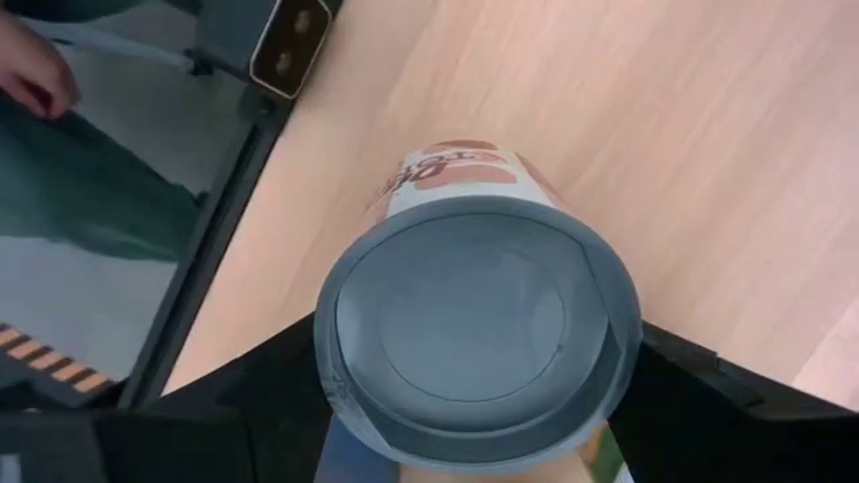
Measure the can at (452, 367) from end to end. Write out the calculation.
Actual size ≈ 5.8 cm
Edges: (388, 457), (563, 214)
Apparent size = sqrt((563 - 388)^2 + (457 - 214)^2) = 299 px
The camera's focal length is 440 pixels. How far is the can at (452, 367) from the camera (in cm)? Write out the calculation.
Depth = focal length * actual size / apparent size = 440 * 5.8 / 299 = 8.5 cm
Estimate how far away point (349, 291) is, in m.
0.086
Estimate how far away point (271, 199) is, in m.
0.207
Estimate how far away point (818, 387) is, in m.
0.198
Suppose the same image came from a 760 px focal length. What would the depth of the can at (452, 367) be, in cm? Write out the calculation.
Depth = focal length * actual size / apparent size = 760 * 5.8 / 299 = 14.7 cm
